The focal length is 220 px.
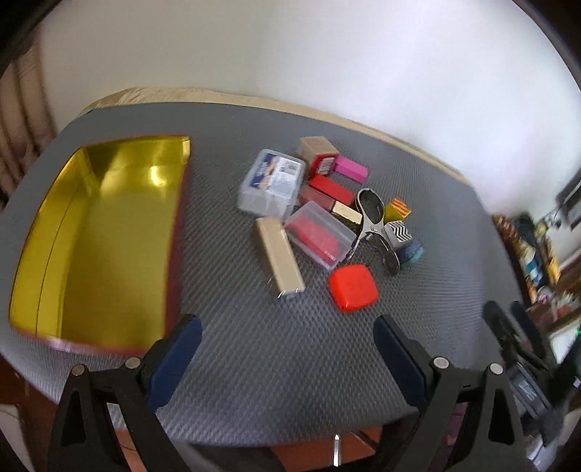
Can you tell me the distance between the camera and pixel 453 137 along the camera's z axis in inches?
18.25

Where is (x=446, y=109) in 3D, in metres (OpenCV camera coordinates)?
(0.426, -0.375, 0.391)

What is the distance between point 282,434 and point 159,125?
19.29 inches

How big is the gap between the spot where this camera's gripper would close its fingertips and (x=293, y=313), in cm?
9.0

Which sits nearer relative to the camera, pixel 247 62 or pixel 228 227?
pixel 228 227

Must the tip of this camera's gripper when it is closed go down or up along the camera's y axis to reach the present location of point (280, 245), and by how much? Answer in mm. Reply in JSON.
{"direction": "up", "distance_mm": 39}

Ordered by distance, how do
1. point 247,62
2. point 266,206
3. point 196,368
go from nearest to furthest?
1. point 196,368
2. point 266,206
3. point 247,62

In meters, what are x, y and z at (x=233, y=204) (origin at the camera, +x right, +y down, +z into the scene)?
(-0.066, -0.055, 0.267)

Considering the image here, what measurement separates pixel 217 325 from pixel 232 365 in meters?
0.040

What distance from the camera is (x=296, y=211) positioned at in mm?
253

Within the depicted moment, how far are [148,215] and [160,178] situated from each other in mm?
58

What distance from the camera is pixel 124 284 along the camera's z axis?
0.187 m

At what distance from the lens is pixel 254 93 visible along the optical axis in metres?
0.424

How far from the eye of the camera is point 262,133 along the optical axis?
360mm

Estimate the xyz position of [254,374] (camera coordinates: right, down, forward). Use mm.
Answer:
(-29, 113, 178)

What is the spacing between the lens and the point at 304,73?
1.236 feet

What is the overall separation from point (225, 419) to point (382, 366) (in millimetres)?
167

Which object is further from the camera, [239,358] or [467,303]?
[467,303]

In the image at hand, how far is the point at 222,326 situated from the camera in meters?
0.194

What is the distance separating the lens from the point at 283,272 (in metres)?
0.214

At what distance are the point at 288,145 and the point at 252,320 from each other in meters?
0.292

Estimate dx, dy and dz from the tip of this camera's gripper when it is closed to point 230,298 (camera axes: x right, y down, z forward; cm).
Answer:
(-5.5, 1.3, 7.9)

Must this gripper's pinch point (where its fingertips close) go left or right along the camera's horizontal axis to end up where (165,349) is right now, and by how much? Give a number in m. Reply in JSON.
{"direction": "left", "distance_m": 0.047}

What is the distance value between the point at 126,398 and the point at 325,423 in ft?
0.624

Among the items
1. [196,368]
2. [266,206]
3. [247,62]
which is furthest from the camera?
[247,62]

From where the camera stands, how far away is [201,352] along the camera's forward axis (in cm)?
17.8

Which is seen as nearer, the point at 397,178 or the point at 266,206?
the point at 266,206
